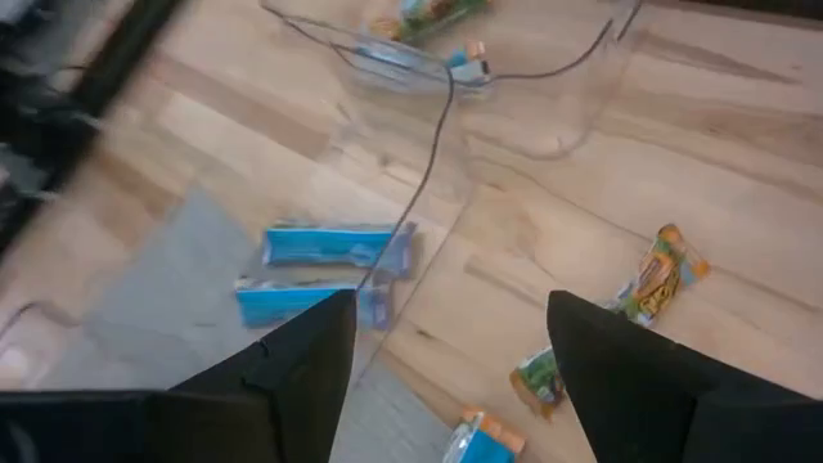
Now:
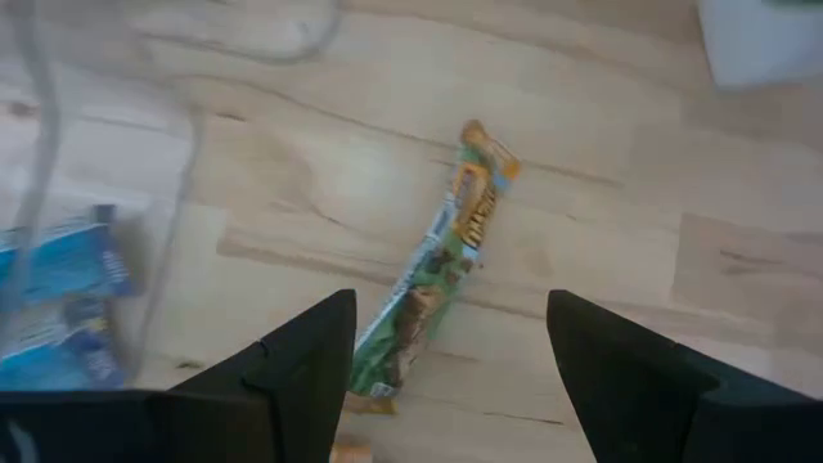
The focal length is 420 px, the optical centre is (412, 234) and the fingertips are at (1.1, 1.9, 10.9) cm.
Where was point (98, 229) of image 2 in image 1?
[405, 235]
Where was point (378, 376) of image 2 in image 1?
[547, 383]
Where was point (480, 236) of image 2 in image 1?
[655, 310]
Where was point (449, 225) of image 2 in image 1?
[630, 294]
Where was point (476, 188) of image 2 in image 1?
[660, 272]
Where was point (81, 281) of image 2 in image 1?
[388, 260]
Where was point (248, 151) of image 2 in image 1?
[501, 210]
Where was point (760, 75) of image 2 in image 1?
out of view
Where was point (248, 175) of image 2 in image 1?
[497, 226]
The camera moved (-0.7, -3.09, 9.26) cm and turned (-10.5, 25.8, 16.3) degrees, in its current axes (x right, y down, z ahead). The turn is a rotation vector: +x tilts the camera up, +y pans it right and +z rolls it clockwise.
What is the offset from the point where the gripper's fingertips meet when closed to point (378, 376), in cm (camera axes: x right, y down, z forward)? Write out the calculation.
Match in image 1: (547, 383)
Lens distortion: small
Corrected for the turn = (547, 383) rotated by (10.5, -25.8, -16.3) degrees = (376, 281)
Shift in y = 281 - 376 = -95 px
Pixels from centre = 281 - 234 = 47 px
Depth = (focal length * move down - pixels from centre * move ahead) / shift = (420 * (-3.09) - 47 * 9.26) / (-95) = (-1297.8 - 435.22) / (-95) = -1733.02 / (-95) = 18.2 cm
Right of the camera = (x - centre x) * depth / focal length = (378 - 412) * 18.2 / 420 = -1.5 cm
Down from the camera = (y - centre y) * depth / focal length = (376 - 234) * 18.2 / 420 = 6.2 cm
From the fingertips = (right, down, depth) - fingertips = (-1.5, 6.2, 18.2) - (1.1, 1.9, 10.9) = (-2.6, 4.3, 7.3) cm
Between the fingers? no
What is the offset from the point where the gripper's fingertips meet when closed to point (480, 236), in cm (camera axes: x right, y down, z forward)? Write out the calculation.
Match in image 1: (655, 310)
Lens distortion: small
Corrected for the turn = (655, 310) rotated by (10.5, -25.8, -16.3) degrees = (444, 191)
Shift in y = 191 - 236 = -45 px
Pixels from centre = 191 - 234 = -43 px
Depth = (focal length * move down - pixels from centre * move ahead) / shift = (420 * (-3.09) - (-43) * 9.26) / (-45) = (-1297.8 - (-398.18)) / (-45) = -899.62 / (-45) = 20.0 cm
Right of the camera = (x - centre x) * depth / focal length = (480 - 412) * 20.0 / 420 = 3.2 cm
Down from the camera = (y - centre y) * depth / focal length = (236 - 234) * 20.0 / 420 = 0.1 cm
From the fingertips = (right, down, depth) - fingertips = (3.2, 0.1, 20.0) - (1.1, 1.9, 10.9) = (2.1, -1.8, 9.1) cm
Between the fingers? no
